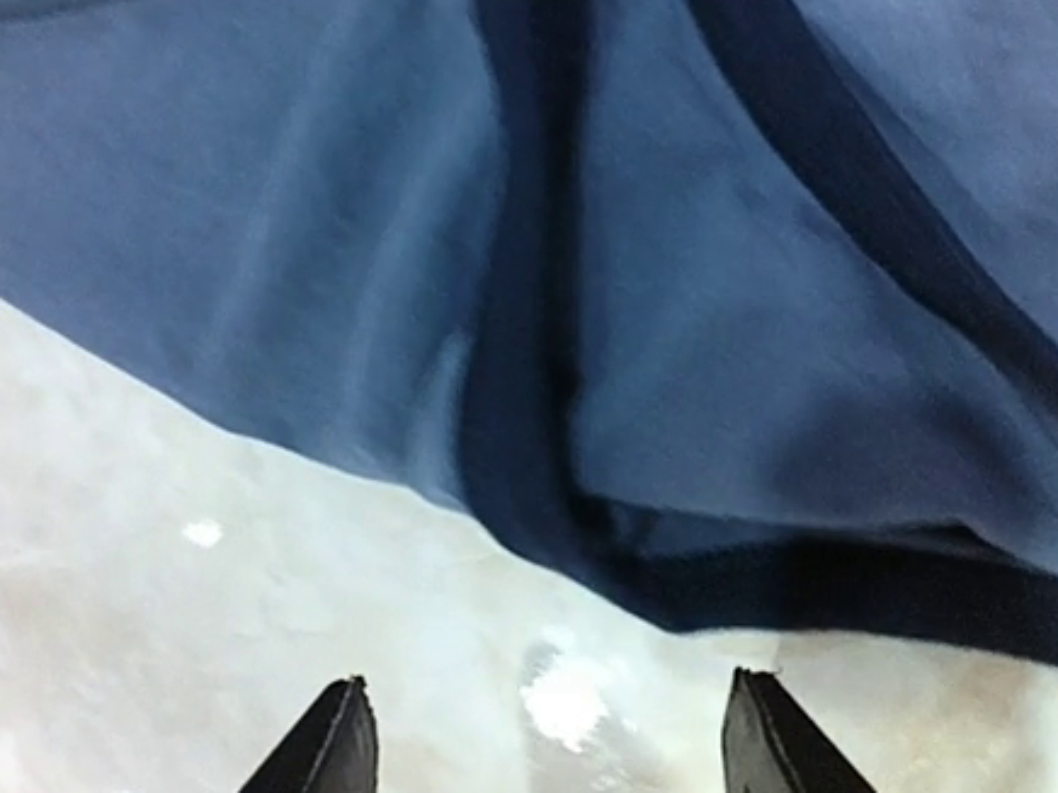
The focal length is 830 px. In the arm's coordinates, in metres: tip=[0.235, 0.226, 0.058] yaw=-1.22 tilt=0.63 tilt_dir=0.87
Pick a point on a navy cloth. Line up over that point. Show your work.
Navy cloth: pixel (289, 54)
Spot straight below the gripper: (636, 623)
Error right in the picture ≈ -0.073 m
Error up in the picture ≈ 0.114 m
Picture right, in the arm's axes = (cos(yaw), sin(yaw)) = (cos(-1.22), sin(-1.22)) = (0.344, -0.939)
Picture up, in the arm's axes = (-sin(yaw), cos(yaw)) = (0.939, 0.344)
Move = error right * picture right + error up * picture up = -0.073 * (0.344, -0.939) + 0.114 * (0.939, 0.344) = (0.082, 0.108) m
Target = tip + move = (0.235, 0.226) + (0.082, 0.108) = (0.317, 0.334) m
Distance to move = sqrt(0.082^2 + 0.108^2) = 0.136 m
Lined up before moving (within 0.02 m)? 0.136 >= 0.02, so no
